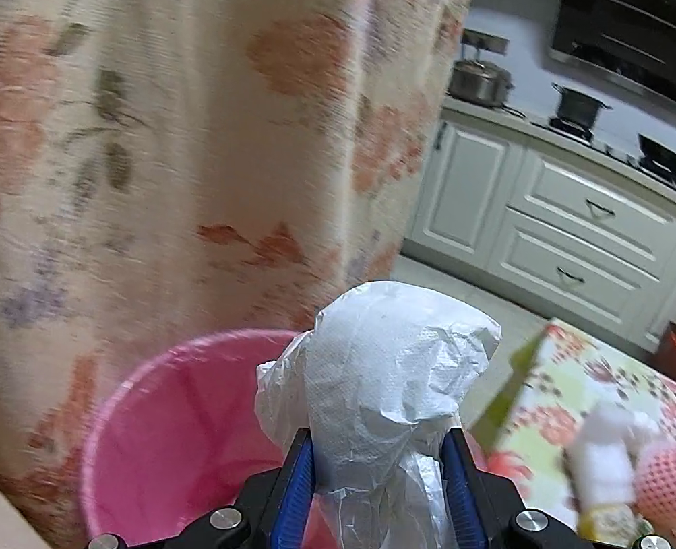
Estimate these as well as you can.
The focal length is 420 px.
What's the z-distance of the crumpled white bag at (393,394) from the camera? It's roughly 102 mm from the lens.
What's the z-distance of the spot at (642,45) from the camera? It's roughly 1312 mm from the lens.
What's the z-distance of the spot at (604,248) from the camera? It's roughly 1460 mm from the lens.
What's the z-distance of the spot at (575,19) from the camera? It's roughly 1443 mm from the lens.
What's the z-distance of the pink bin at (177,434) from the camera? It's roughly 304 mm from the lens.
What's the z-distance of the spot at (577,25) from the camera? It's roughly 1468 mm from the lens.
